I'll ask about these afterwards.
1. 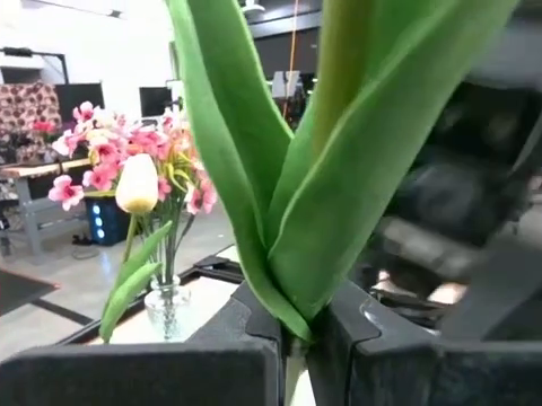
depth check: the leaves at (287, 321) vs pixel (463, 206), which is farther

Pixel (463, 206) is further away.

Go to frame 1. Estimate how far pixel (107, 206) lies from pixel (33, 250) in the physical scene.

Approximately 0.74 m.

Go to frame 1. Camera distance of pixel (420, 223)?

0.16 m.

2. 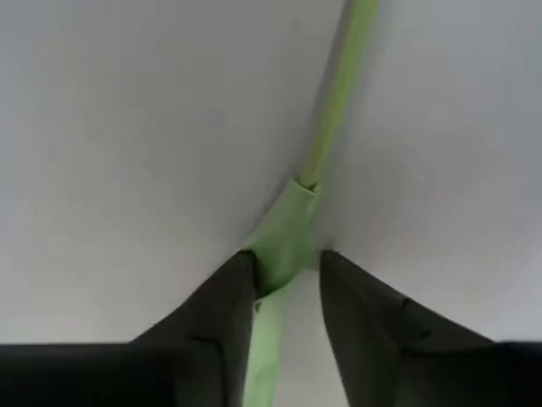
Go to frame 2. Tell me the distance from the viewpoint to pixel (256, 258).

Roughly 0.10 m.

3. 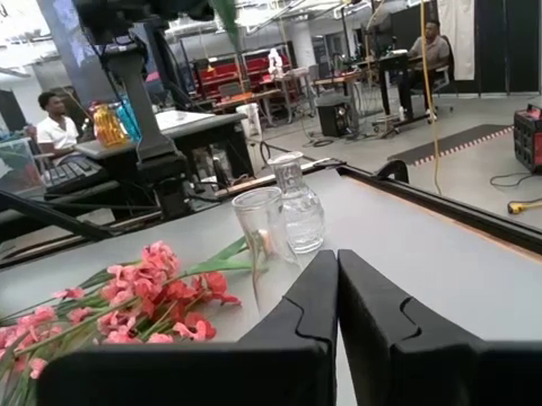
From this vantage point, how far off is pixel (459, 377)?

The camera is 0.04 m from pixel (459, 377).

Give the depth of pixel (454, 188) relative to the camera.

It's about 2.86 m away.

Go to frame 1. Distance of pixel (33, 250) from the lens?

Roughly 3.18 m.

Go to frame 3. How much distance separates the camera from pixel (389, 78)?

About 5.32 m.

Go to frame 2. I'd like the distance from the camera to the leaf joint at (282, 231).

About 0.10 m.

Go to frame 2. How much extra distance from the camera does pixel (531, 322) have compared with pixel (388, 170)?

0.04 m more distance.

